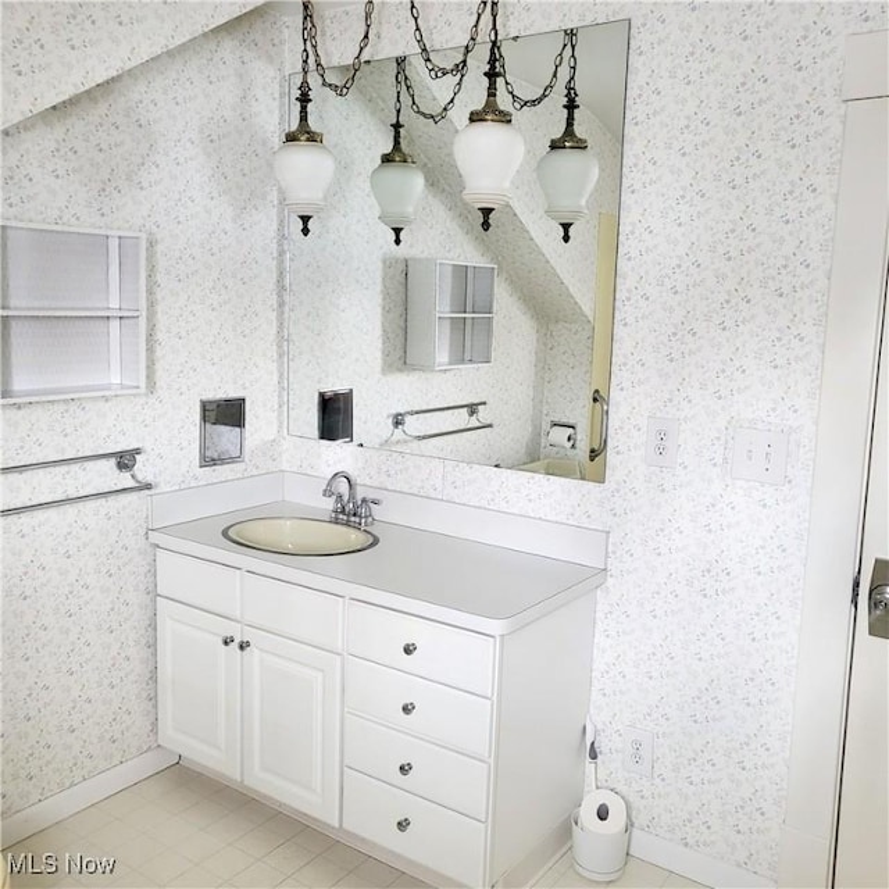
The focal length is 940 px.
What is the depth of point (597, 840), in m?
2.443
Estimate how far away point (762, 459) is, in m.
2.236
